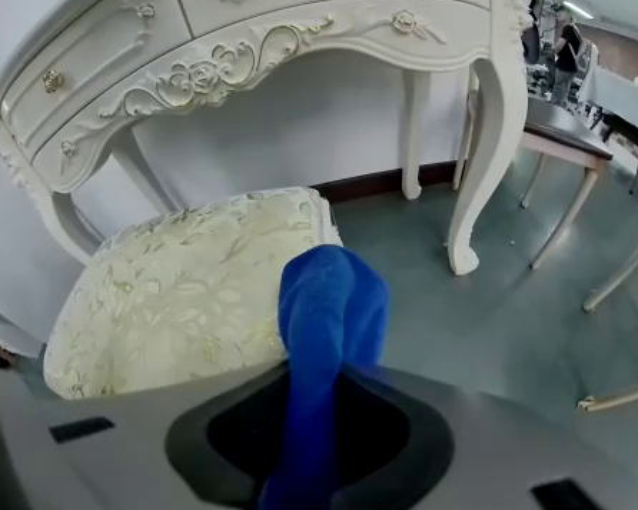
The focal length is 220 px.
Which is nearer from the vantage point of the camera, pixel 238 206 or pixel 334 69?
pixel 238 206

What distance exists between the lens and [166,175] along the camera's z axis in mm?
670

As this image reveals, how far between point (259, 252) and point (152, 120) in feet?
2.450

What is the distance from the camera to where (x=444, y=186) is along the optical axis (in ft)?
2.639

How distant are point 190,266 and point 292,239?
89 millimetres

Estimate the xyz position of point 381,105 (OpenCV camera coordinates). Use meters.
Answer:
(0.205, -0.489, 0.606)

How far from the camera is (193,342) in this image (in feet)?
0.400

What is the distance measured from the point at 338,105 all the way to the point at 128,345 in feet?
2.462

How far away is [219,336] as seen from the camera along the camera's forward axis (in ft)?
0.401

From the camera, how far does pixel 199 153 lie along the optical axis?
0.644 m

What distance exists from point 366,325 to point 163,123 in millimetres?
822

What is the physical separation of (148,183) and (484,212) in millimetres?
1177

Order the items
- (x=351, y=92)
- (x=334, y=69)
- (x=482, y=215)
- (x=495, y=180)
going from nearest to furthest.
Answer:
(x=495, y=180)
(x=334, y=69)
(x=351, y=92)
(x=482, y=215)

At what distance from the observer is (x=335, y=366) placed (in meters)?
0.091

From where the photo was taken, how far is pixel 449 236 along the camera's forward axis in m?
0.521

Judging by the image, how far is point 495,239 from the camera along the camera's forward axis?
607 millimetres

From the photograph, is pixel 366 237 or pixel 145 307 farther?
pixel 366 237

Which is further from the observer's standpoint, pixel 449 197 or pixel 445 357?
pixel 449 197

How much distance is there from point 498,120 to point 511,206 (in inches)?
23.35

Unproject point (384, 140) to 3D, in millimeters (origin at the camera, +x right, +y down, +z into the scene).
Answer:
(235, -409, 703)

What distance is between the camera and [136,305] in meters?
0.146

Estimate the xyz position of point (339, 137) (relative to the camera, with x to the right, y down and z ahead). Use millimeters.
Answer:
(72, -401, 680)

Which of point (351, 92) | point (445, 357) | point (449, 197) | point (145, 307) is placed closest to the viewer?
point (145, 307)
